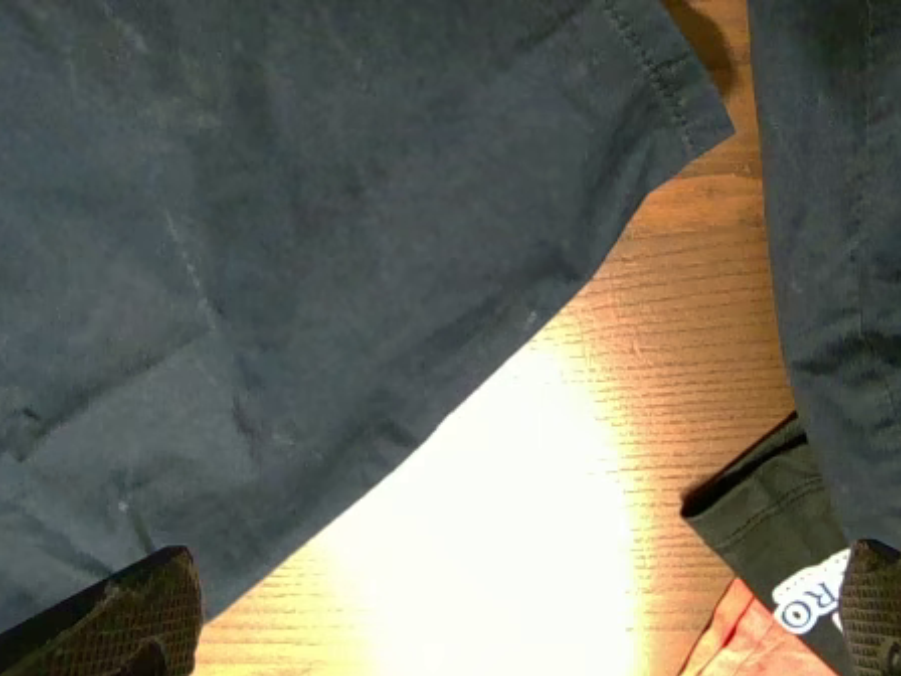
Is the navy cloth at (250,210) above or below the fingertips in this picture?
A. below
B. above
B.
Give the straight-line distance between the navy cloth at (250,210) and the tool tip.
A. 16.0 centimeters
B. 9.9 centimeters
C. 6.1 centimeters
A.
